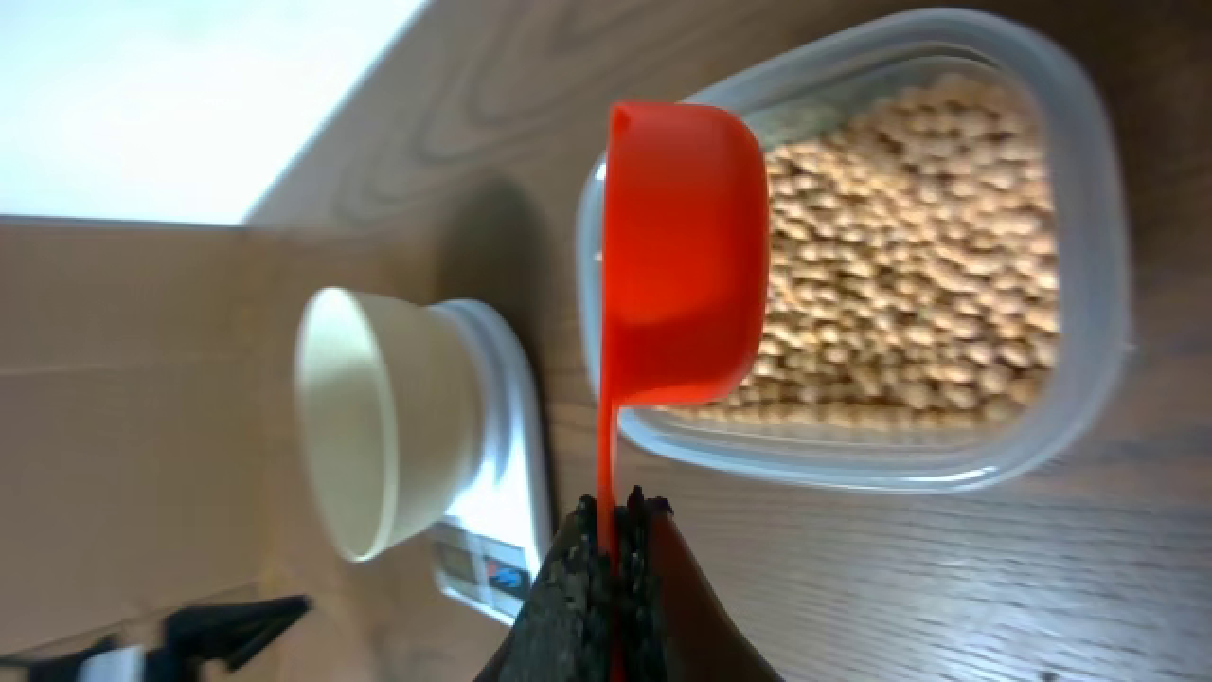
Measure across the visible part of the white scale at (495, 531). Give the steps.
True span ≈ 21.4 cm
Opposite edges: (490, 616), (493, 309)
Span in pixels = √((493 - 490)² + (616 - 309)²) = 307 px
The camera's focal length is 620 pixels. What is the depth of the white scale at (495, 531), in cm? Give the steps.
Depth = focal length · true span / span in pixels = 620 · 21.4 / 307 = 43.2 cm
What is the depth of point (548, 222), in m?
0.375
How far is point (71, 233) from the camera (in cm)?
90.2
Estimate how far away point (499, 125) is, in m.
0.410
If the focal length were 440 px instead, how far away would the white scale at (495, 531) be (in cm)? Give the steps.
Depth = focal length · true span / span in pixels = 440 · 21.4 / 307 = 30.7 cm
